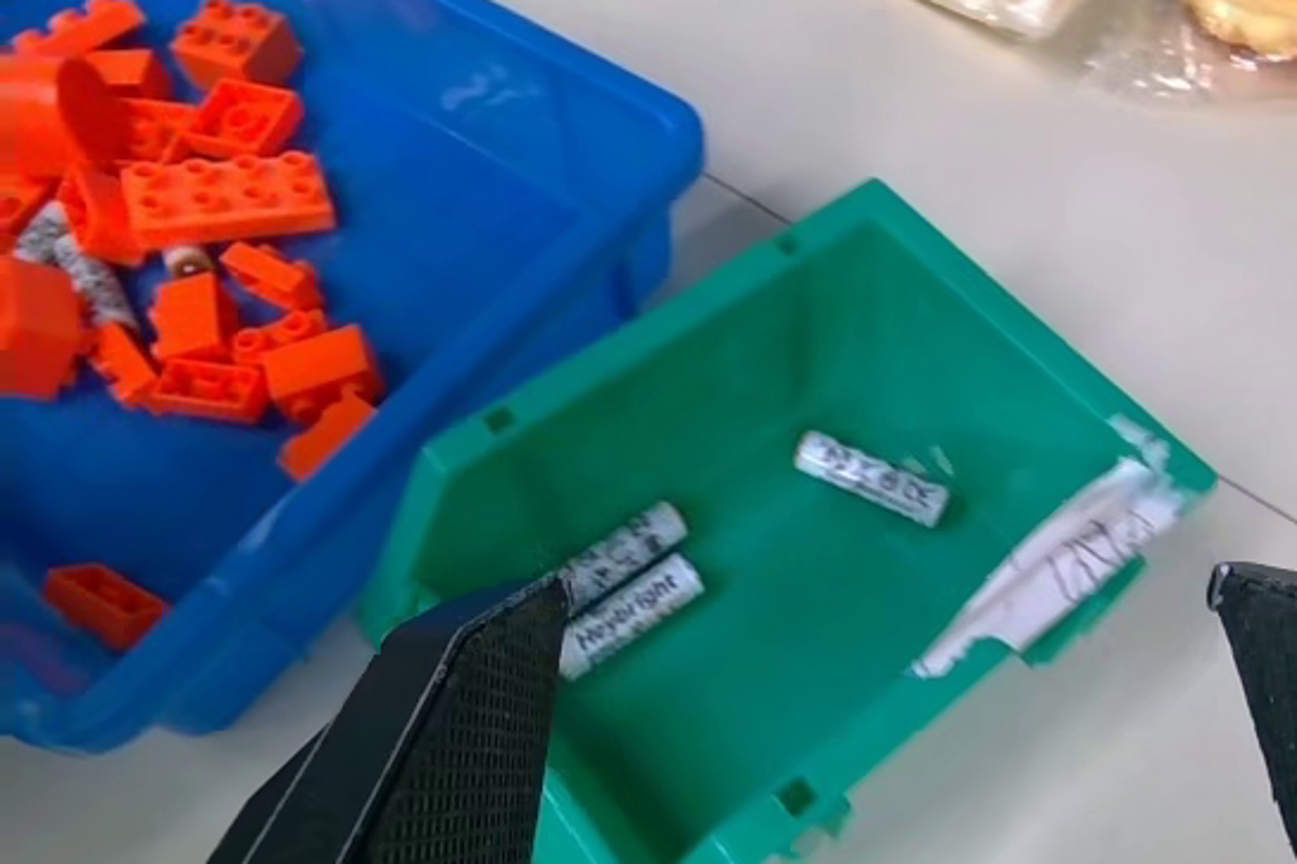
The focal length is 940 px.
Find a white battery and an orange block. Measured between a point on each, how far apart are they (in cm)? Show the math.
White battery: at (917, 498), depth ≈ 26.9 cm
Orange block: at (246, 196), depth ≈ 31.4 cm
Offset in the image plane ≈ 24.1 cm
Depth offset = 31.4 − 26.9 = 4.5 cm
Distance = √(offset in the image plane² + depth offset²) = √(24.1² + 4.5²) = 24.5 cm
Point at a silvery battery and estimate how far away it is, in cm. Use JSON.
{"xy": [658, 529], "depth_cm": 26.5}
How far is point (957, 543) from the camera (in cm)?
27.0
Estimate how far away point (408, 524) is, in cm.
21.8
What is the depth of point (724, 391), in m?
0.258
